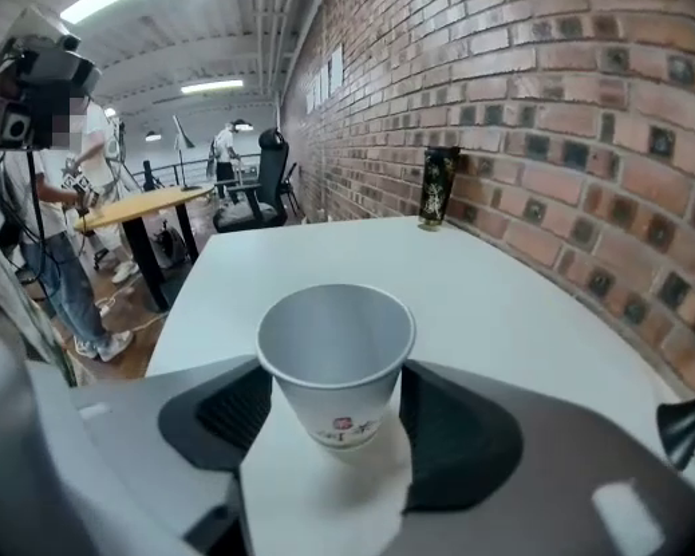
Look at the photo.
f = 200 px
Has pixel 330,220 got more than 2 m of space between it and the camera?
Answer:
No.
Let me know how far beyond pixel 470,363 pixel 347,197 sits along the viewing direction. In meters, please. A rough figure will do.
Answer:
Behind pixel 470,363, at a greater camera distance, sits pixel 347,197, by 1.1 m.
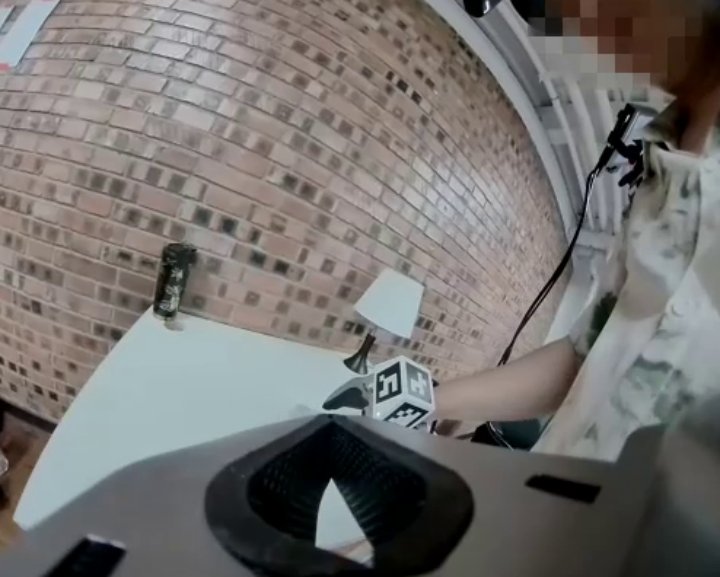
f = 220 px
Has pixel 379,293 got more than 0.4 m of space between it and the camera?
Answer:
Yes.
